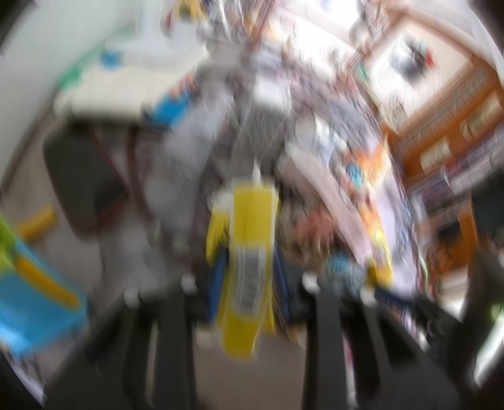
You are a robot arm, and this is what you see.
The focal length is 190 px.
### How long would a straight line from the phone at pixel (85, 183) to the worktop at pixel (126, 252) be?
9.5 cm

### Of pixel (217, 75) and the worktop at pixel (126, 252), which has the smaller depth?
The worktop at pixel (126, 252)

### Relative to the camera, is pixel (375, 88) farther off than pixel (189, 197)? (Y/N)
Y

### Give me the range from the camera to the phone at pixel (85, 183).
16.0 cm

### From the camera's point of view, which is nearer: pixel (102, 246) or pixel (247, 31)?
Pixel (102, 246)

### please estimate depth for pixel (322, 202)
19.8 cm

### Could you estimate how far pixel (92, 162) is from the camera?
17.1 cm

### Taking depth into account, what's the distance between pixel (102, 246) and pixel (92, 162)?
10.0 cm

